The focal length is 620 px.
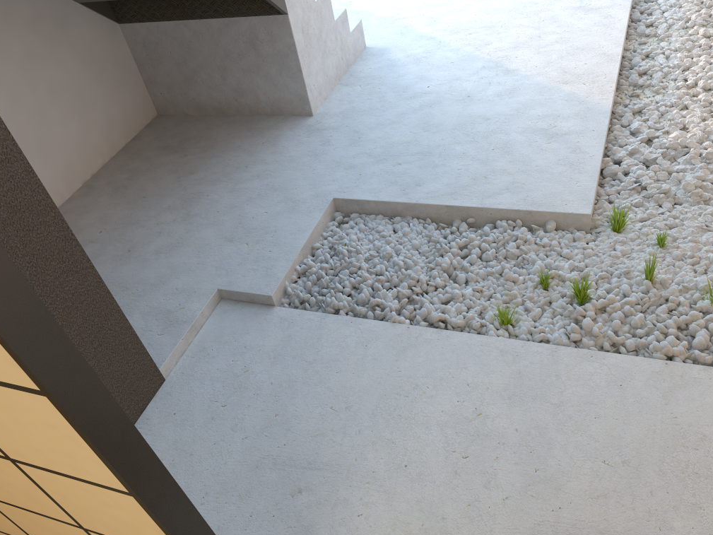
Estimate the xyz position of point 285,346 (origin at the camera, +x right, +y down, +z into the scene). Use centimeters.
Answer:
(-28, 32, 247)

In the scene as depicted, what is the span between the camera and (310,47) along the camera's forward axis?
12.1 feet

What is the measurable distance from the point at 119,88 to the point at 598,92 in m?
2.77

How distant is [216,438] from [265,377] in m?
0.30

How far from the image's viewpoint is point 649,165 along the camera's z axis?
2.99 metres

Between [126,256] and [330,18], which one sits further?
[330,18]

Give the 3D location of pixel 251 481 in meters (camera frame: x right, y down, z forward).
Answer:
(-0.35, 0.71, 2.02)

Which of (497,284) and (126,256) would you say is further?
(126,256)

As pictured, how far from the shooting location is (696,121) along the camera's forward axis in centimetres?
314

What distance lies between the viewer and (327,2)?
384cm

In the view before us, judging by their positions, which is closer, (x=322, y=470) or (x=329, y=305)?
(x=322, y=470)

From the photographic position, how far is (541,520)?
1745 mm

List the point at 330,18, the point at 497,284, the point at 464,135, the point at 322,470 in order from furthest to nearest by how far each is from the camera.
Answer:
the point at 330,18 > the point at 464,135 > the point at 497,284 > the point at 322,470

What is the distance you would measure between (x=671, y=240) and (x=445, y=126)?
52.7 inches

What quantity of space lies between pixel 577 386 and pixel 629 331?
1.15ft

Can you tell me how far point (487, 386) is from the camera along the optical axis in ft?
7.03

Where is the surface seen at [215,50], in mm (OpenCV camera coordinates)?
(-817, -1247, 3741)

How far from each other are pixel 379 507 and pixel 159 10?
10.1 feet

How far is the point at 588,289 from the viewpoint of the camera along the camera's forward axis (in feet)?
8.00

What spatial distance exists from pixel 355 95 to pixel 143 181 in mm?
1358

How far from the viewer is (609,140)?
10.4 feet

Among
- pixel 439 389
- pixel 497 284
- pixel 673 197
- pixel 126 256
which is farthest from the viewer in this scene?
pixel 126 256

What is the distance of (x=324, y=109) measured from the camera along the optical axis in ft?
12.6
